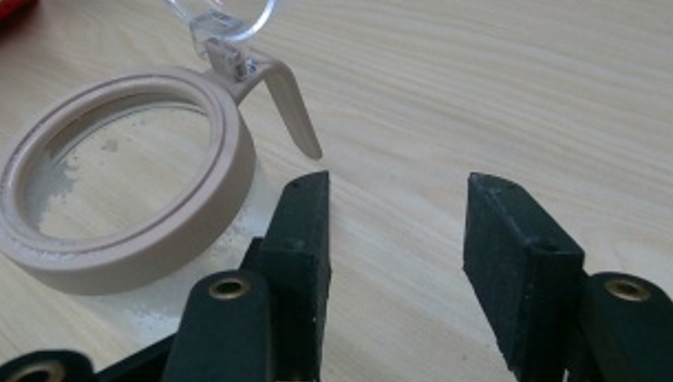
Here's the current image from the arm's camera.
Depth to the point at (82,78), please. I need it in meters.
0.330 m

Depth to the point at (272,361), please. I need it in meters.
0.061 m

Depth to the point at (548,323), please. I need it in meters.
0.074 m

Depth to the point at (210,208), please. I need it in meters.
0.135 m

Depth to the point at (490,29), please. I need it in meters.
0.295 m

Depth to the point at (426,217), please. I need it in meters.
0.225 m

